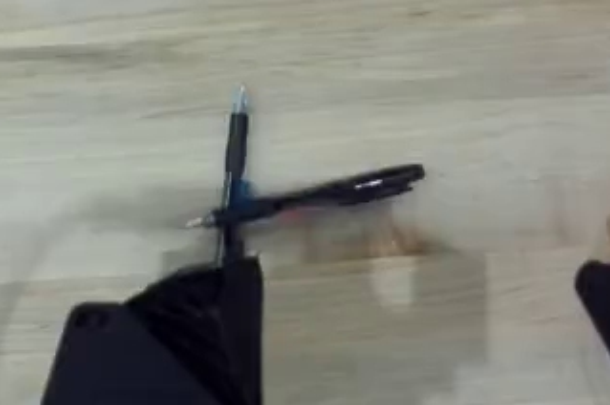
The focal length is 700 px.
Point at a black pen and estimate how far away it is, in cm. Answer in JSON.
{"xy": [356, 190], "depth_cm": 40.5}
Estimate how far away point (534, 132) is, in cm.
42.1
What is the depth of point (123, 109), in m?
0.408
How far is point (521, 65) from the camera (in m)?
0.423
